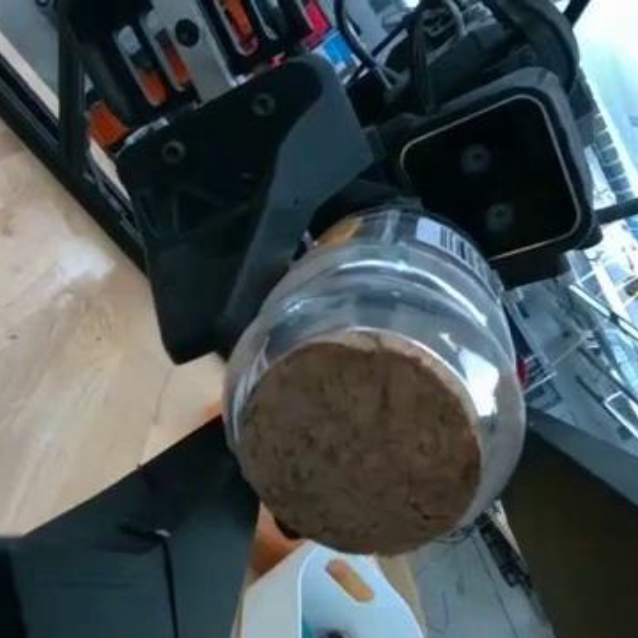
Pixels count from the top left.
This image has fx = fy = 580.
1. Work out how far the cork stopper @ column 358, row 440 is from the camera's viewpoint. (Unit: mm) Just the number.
75
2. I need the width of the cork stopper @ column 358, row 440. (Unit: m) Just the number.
0.031
